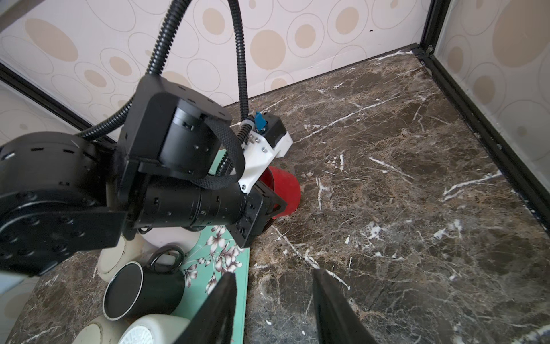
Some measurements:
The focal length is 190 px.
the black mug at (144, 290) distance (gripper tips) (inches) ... 13.1
